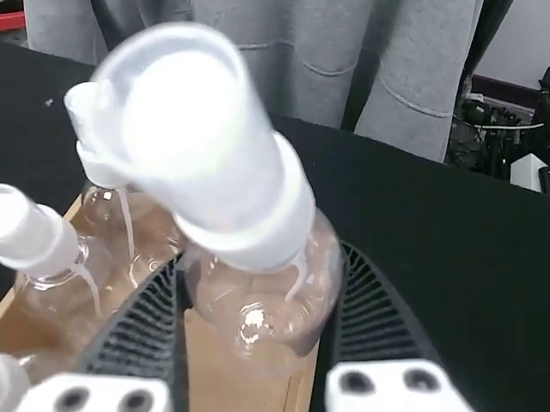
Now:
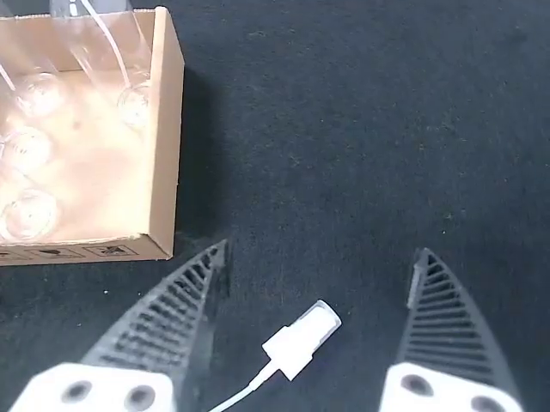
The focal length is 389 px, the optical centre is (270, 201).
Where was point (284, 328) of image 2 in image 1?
out of view
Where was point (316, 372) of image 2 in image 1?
out of view
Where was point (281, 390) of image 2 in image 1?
out of view
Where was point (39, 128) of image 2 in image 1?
hidden
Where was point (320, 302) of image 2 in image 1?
out of view
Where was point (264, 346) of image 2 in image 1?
out of view
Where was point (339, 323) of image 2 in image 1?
out of view
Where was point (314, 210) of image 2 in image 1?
out of view
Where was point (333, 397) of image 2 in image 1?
out of view
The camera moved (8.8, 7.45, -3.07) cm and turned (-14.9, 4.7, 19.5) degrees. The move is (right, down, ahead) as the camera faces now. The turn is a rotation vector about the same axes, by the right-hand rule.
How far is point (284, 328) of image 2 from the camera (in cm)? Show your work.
Same point in image 1: out of view, so can't triangulate
Depth by eye ≈ 21.8 cm
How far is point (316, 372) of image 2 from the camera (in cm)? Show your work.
Same point in image 1: out of view, so can't triangulate
Depth by eye ≈ 21.4 cm
